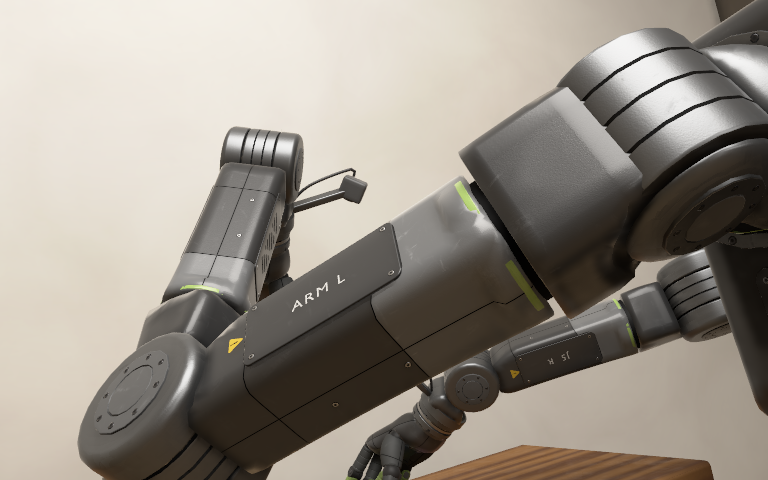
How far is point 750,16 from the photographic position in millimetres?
407

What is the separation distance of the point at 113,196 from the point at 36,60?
0.844 feet

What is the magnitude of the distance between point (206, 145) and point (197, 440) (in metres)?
0.942

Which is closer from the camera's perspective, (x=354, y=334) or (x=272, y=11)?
(x=354, y=334)

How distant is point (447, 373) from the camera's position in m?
0.874

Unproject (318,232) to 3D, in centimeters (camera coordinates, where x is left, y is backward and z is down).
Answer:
(12.5, -134.0, -1.4)

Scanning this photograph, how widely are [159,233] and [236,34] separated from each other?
41.9 centimetres

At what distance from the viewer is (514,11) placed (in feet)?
5.536

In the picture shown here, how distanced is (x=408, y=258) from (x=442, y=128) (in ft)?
3.877

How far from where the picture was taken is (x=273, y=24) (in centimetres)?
138.7

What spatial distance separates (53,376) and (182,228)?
0.312m

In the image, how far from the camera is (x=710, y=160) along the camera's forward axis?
320mm

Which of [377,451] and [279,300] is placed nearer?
[279,300]

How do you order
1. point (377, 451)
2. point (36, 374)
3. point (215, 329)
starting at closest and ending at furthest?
1. point (215, 329)
2. point (377, 451)
3. point (36, 374)

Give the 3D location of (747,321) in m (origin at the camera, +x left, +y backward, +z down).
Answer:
(-0.221, -0.428, 0.049)

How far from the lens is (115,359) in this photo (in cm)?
113.5

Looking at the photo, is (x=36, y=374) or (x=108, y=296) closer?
(x=36, y=374)

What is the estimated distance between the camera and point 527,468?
1073mm

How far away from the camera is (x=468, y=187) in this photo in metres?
0.380

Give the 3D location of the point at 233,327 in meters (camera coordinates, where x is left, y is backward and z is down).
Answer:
(0.092, -0.429, 0.053)

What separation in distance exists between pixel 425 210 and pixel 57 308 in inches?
35.65

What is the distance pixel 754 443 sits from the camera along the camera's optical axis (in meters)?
1.760

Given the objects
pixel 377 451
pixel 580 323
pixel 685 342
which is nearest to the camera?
pixel 580 323
